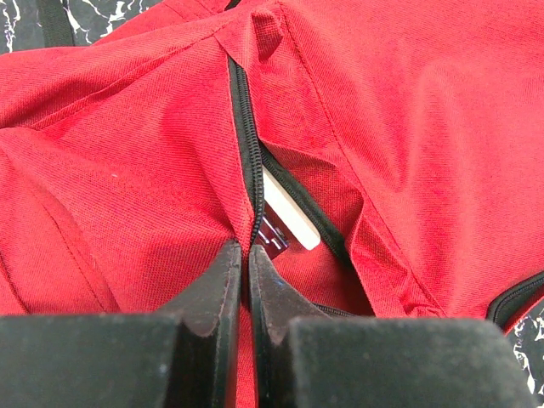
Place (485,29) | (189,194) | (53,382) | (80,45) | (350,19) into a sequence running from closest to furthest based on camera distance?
(53,382), (189,194), (350,19), (485,29), (80,45)

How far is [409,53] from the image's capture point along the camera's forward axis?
244mm

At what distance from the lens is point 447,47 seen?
0.821 ft

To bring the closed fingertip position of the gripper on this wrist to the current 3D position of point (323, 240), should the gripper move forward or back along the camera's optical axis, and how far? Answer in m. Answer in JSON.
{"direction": "forward", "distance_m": 0.070}

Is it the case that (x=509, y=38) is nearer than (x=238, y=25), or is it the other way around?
(x=238, y=25)

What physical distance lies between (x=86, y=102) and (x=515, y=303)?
289 mm

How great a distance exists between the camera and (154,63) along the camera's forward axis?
0.18m

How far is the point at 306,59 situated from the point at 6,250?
208 mm

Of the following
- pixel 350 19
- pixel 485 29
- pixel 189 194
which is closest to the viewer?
pixel 189 194

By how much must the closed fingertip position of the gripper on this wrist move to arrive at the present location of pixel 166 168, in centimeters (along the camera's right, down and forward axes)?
(-3.9, -3.6, 2.5)

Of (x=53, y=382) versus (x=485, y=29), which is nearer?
(x=53, y=382)

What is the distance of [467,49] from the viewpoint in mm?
253

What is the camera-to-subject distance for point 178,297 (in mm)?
87

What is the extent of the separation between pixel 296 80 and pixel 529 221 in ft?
0.58

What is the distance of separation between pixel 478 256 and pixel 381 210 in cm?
6.9

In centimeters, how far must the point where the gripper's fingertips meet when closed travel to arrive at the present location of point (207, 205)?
3.2

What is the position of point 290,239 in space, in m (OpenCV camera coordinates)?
(0.010, 0.020, 0.210)

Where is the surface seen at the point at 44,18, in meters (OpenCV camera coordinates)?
(-0.197, -0.161, 0.305)

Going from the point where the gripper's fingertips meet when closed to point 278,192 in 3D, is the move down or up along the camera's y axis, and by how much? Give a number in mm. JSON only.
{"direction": "up", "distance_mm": 25}

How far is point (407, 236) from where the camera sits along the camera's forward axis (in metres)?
0.23

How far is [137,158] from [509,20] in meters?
0.26

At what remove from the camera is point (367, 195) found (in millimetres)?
222

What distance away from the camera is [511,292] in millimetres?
244

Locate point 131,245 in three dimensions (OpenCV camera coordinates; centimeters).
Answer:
(-6.1, 1.8, 15.6)

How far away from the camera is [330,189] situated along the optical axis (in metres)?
0.22

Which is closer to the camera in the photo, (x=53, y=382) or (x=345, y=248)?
(x=53, y=382)

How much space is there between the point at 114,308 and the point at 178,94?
123 mm
